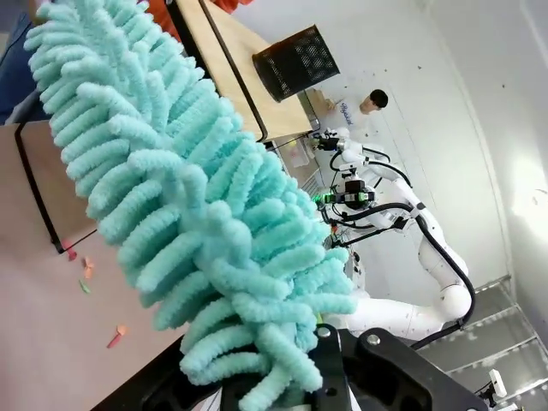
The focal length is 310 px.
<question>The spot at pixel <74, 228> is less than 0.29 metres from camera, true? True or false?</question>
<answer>False</answer>
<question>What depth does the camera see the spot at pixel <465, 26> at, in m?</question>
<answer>1.961</answer>
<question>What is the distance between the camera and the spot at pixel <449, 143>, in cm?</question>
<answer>287.0</answer>
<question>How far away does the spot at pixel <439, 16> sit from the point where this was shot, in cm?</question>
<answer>231.8</answer>
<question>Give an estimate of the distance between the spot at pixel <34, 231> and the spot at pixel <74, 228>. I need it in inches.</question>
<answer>3.0</answer>
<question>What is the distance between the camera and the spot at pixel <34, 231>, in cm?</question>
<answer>34.8</answer>
